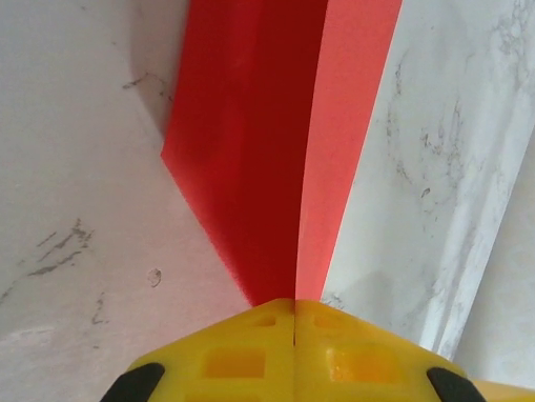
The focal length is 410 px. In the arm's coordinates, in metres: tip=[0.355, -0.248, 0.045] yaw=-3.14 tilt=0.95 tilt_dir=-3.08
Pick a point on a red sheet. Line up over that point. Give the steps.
Red sheet: pixel (261, 101)
Spot straight below the gripper: (194, 268)
Offset right in the picture ~ 0.014 m
Offset up in the picture ~ 0.046 m
Picture right, in the arm's axes = (cos(yaw), sin(yaw)) = (cos(-3.14), sin(-3.14)) = (-1.000, -0.002)
Picture up, in the arm's axes = (-sin(yaw), cos(yaw)) = (0.002, -1.000)
Move = offset right * picture right + offset up * picture up = 0.014 * (-1.000, -0.002) + 0.046 * (0.002, -1.000) = (-0.014, -0.046) m
Goal = tip + move = (0.355, -0.248) + (-0.014, -0.046) = (0.341, -0.294) m
Distance to move = sqrt((-0.014)**2 + (-0.046)**2) = 0.048 m
Already lined up (within 0.02 m)? 0.048 >= 0.02, so no
